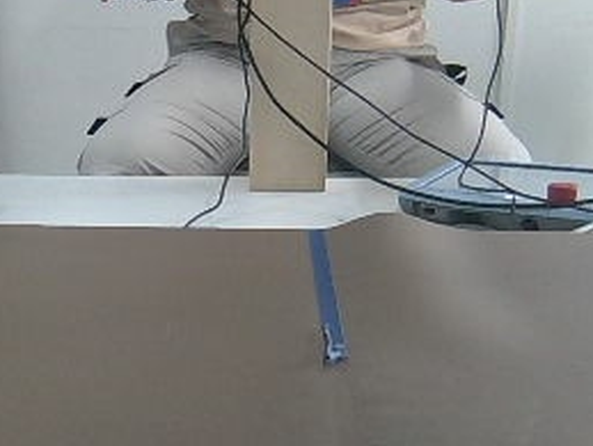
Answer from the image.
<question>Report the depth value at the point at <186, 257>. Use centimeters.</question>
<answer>About 65.0 cm</answer>
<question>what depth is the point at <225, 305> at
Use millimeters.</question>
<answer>About 559 mm</answer>
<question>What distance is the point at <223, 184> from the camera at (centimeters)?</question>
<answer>About 137.9 cm</answer>
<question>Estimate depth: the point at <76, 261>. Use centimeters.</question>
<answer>About 63.3 cm</answer>
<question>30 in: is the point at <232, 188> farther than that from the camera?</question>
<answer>Yep</answer>
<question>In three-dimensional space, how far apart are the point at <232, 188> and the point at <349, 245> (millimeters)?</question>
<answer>About 686 mm</answer>
